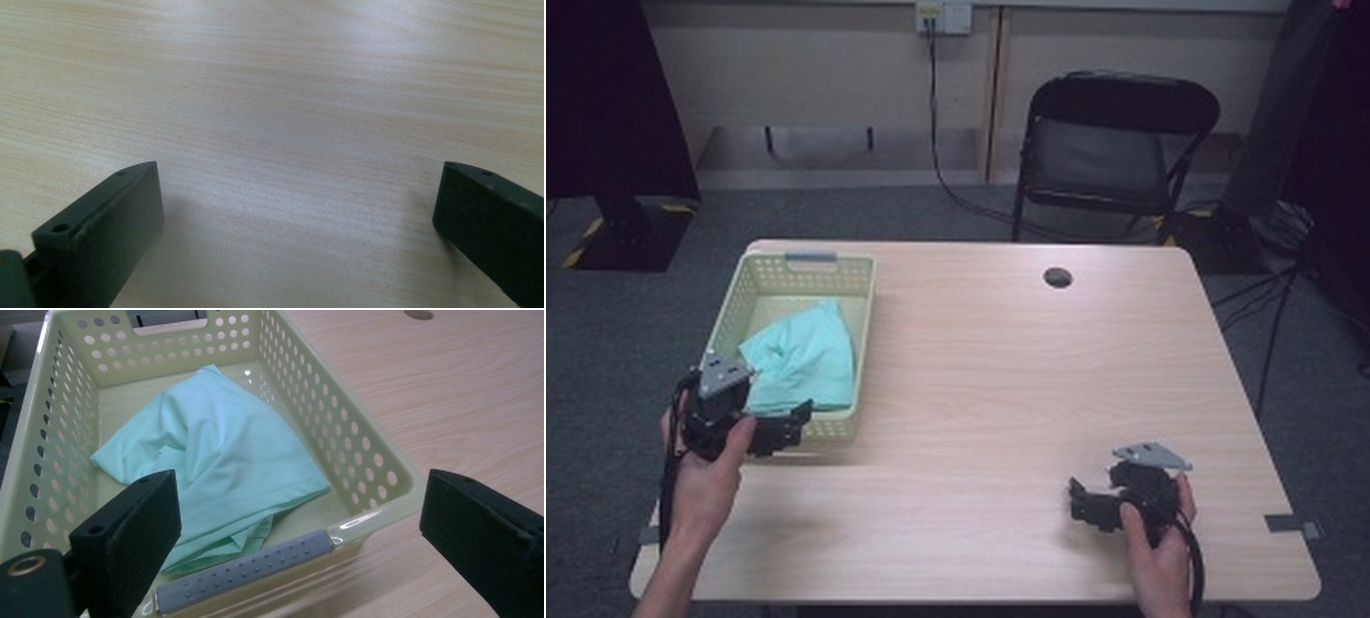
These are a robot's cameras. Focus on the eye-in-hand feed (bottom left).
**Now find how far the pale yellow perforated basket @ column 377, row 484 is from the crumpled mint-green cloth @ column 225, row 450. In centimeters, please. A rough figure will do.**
roughly 11 centimeters

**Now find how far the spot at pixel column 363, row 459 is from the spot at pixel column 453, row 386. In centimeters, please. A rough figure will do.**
roughly 24 centimeters

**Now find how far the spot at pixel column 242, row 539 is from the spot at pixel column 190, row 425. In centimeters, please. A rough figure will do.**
roughly 10 centimeters

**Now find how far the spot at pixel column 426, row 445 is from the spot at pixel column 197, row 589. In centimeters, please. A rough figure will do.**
roughly 26 centimeters

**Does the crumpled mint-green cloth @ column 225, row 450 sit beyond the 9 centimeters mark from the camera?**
yes

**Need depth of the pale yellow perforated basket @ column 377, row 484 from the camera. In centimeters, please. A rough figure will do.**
roughly 18 centimeters

